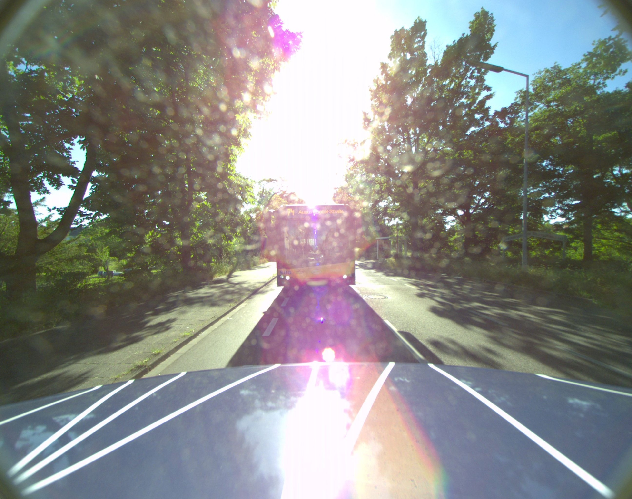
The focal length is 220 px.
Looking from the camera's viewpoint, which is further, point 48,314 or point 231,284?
point 231,284

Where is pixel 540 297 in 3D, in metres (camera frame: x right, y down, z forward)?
(6.87, 1.41, 6.82)

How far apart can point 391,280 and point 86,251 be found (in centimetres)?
1556

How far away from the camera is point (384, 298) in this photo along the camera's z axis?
7187 mm

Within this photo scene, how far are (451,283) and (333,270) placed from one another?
624 centimetres

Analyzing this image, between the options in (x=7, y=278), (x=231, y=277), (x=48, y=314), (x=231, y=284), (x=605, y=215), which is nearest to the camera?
(x=48, y=314)

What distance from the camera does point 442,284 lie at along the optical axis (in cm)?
979

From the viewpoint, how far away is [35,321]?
4405 millimetres

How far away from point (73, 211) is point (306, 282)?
6.72 meters

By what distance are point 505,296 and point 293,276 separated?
22.8 ft

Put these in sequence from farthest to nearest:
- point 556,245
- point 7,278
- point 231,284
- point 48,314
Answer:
point 556,245 > point 231,284 > point 7,278 > point 48,314

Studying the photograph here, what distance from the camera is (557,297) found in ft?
20.6

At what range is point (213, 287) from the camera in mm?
9037

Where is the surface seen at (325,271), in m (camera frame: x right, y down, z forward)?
(0.23, 0.58, 6.54)

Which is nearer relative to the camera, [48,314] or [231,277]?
[48,314]

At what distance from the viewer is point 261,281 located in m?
10.8

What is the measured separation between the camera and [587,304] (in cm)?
571

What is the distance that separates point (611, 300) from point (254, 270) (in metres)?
15.4

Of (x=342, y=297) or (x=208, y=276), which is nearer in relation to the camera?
(x=342, y=297)

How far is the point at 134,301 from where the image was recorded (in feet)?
20.6

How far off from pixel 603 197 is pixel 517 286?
6335 mm

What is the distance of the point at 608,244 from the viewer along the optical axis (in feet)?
63.4

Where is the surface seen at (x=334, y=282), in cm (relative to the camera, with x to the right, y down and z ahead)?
(54, 95, 689)
